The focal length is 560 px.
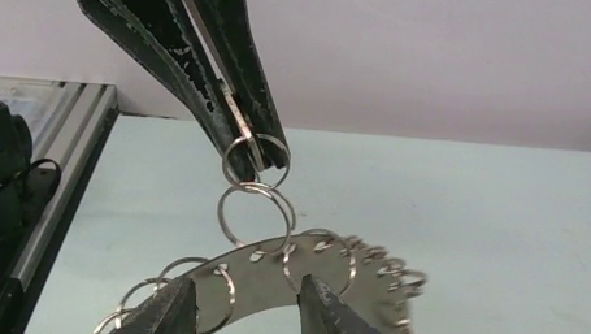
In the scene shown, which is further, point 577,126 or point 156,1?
point 577,126

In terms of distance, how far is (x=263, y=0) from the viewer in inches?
28.47

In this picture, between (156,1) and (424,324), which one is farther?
(424,324)

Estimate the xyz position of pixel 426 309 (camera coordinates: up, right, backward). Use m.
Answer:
(-0.132, 0.120, -0.516)

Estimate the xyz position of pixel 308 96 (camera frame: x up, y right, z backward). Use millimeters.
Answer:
(97, 16, -802)

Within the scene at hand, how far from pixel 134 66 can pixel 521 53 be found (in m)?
0.52

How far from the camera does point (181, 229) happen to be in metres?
0.57

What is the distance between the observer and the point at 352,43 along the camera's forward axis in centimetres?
75.7

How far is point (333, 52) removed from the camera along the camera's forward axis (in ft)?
2.51

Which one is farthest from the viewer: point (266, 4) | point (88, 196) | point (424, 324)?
point (266, 4)

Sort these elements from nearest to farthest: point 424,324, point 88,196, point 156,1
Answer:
point 156,1, point 424,324, point 88,196

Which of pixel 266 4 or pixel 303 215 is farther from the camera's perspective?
pixel 266 4

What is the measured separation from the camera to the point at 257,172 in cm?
15.3

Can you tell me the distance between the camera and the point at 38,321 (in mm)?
455

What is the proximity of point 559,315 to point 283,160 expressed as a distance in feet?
1.55

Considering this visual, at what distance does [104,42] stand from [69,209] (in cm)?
27.4

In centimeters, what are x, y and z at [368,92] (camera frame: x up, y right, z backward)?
(10.1, 9.8, -79.9)

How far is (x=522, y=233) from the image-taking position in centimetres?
62.3

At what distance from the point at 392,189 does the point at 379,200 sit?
30mm

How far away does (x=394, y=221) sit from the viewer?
61.6cm

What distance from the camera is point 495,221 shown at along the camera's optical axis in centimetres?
63.5

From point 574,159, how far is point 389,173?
0.26m

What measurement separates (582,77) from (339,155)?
0.35m
